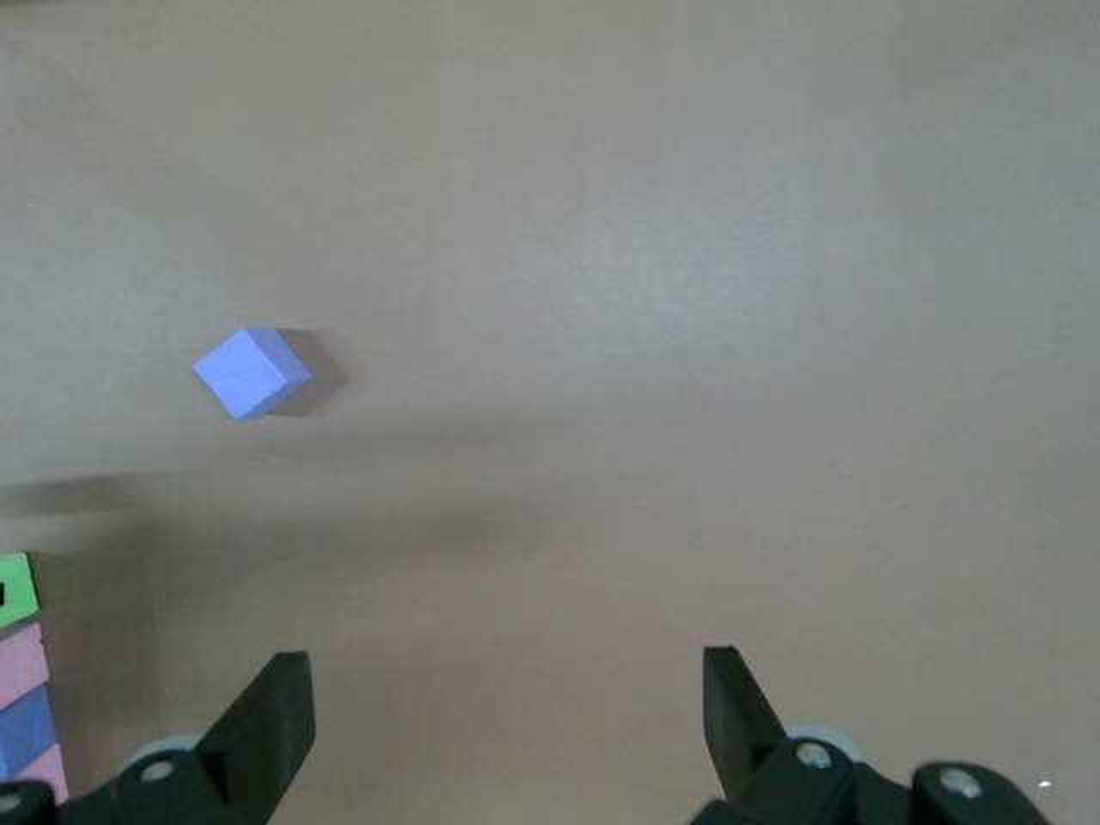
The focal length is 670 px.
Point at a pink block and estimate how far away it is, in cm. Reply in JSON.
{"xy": [52, 760], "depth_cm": 65.0}
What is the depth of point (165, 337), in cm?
62.1
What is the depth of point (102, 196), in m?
0.607
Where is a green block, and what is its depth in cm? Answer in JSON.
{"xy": [18, 585], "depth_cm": 62.7}
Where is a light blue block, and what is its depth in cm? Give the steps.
Position in the image: (253, 370)
Edge pixels: (219, 398), (288, 344)
Size in pixels = sqrt((288 - 219)^2 + (398 - 344)^2) = 88 px
Physical size: about 7.4 cm
Depth = focal length * physical size / size in pixels = 670 * 7.4 / 88 = 56.3 cm
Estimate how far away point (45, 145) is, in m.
0.603
